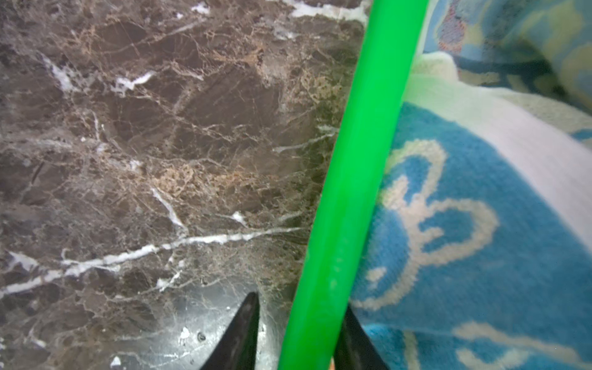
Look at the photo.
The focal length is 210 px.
Find the depth of the spot at 190,143.
15.3 centimeters
Is the spot at 258,350 out past 20 centimeters from the camera?
no
What distance is the spot at 67,141 from the camera at?
14.8 centimeters
Identify whichever of the spot at 82,191 and the spot at 235,355 lies farther from the camera.
the spot at 82,191
Is the spot at 261,138 less than 40 centimeters from the camera?
yes
How long would a straight line from the spot at 235,355 to the spot at 190,143 be?
13.2 centimeters
How far is the spot at 258,350 from the spot at 67,141?
20.0 centimeters
What's the range from the camera to the spot at 326,166?
15.8 centimeters
